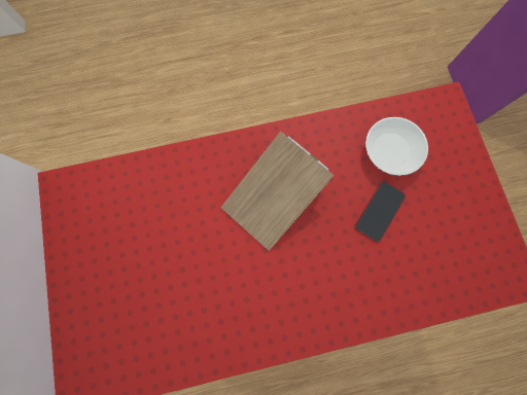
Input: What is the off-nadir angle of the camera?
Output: about 12°
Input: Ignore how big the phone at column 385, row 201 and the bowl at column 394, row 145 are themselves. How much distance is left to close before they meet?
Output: about 0.027 meters
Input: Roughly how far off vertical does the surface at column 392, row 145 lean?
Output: about 90°
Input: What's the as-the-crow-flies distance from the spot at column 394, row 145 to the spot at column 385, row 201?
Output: about 0.158 meters
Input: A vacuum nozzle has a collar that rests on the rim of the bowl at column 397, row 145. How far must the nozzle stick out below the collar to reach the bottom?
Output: about 0.033 meters
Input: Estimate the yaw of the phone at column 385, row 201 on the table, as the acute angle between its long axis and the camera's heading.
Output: about 34°
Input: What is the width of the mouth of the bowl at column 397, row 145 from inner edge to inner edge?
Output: about 0.152 meters
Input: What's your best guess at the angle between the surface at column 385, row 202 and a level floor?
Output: about 0°
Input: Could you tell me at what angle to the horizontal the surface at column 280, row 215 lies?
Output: about 22°
